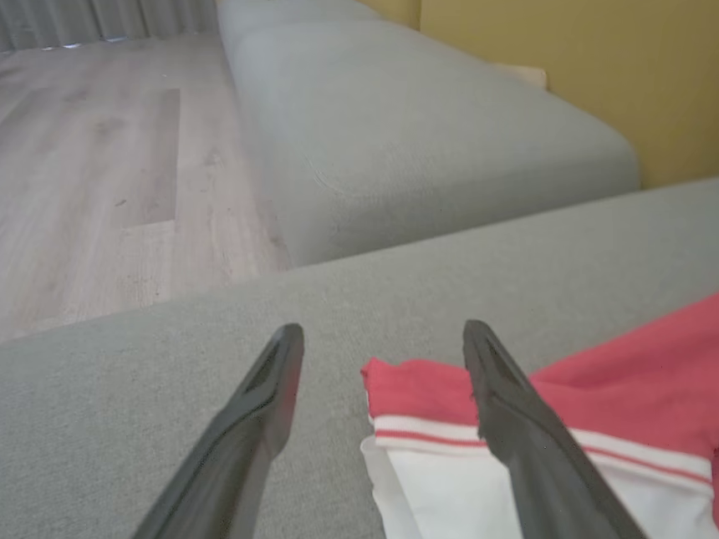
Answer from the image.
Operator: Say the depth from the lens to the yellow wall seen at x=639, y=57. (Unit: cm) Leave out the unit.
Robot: 67.9
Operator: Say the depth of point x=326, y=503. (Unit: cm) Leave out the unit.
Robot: 19.8
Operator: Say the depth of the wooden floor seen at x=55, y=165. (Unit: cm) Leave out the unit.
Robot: 140.5
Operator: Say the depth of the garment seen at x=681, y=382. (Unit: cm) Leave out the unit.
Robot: 22.0
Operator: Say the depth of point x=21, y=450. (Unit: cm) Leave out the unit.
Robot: 23.6
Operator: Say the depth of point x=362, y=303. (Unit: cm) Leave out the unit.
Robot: 32.0
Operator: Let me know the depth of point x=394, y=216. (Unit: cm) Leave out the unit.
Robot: 54.4
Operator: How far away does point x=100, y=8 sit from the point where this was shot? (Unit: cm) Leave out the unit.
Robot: 285.8
